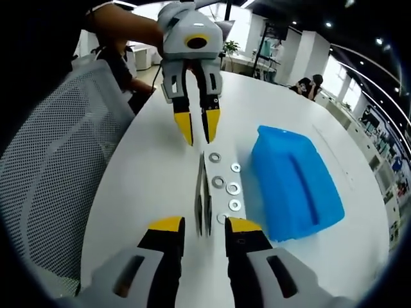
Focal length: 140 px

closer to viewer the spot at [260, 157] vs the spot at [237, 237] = The spot at [237, 237].
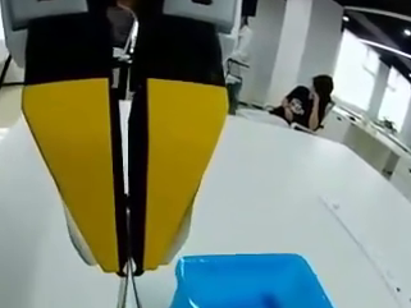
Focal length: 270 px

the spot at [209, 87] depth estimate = 0.068 meters.
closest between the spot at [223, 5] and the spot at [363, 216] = The spot at [223, 5].
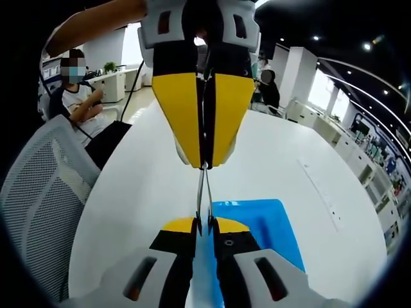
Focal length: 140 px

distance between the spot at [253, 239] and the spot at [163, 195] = 0.192 meters.
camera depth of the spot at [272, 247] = 0.168 meters.
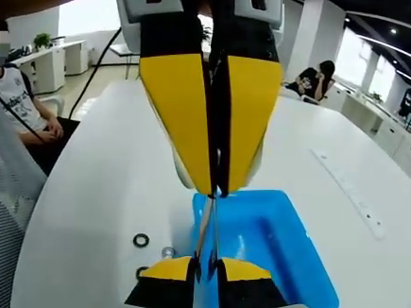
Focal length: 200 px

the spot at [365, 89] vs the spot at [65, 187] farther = The spot at [365, 89].
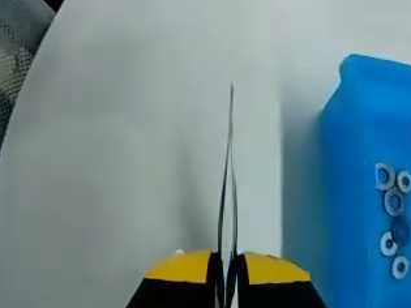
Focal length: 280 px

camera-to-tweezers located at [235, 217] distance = 0.153 meters.
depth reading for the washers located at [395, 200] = 0.151 meters.
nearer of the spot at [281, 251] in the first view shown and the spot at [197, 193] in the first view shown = The spot at [281, 251] in the first view shown.
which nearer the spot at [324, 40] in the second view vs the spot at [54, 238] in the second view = The spot at [54, 238] in the second view.
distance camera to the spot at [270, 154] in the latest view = 0.166 meters.
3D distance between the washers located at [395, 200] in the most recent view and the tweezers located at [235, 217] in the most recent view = 0.109 meters.
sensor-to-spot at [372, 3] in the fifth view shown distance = 0.218 meters.
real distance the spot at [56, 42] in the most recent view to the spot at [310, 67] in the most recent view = 0.208 meters.
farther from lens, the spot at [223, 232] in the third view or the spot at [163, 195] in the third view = The spot at [163, 195] in the third view.
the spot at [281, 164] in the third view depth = 0.366 meters.
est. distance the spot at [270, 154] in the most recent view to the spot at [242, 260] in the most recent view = 0.079 meters.
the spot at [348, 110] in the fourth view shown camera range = 2.430 meters.
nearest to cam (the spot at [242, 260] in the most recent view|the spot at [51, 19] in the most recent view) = The spot at [242, 260] in the most recent view.
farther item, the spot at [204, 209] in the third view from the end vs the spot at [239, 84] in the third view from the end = The spot at [204, 209] in the third view from the end.
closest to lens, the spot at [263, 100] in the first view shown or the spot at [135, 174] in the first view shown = The spot at [135, 174] in the first view shown.
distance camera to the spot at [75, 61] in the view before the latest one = 3.068 meters.
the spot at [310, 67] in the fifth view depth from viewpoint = 0.188 meters.
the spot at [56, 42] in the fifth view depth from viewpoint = 0.197 meters.
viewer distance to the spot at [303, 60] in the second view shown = 3.977 meters.
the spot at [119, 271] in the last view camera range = 0.143 meters.
